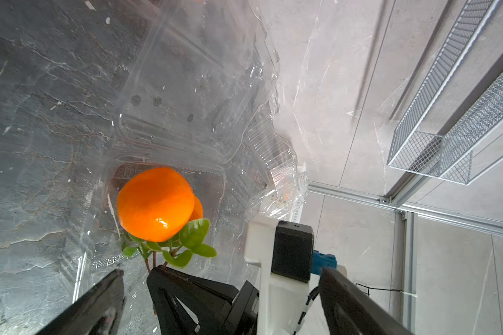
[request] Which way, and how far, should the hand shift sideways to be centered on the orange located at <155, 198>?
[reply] Left: 5.0 centimeters.
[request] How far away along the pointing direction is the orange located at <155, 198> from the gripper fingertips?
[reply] 6.2 centimeters.
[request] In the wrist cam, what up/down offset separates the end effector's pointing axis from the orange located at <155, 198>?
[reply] Up: 0.2 centimeters.
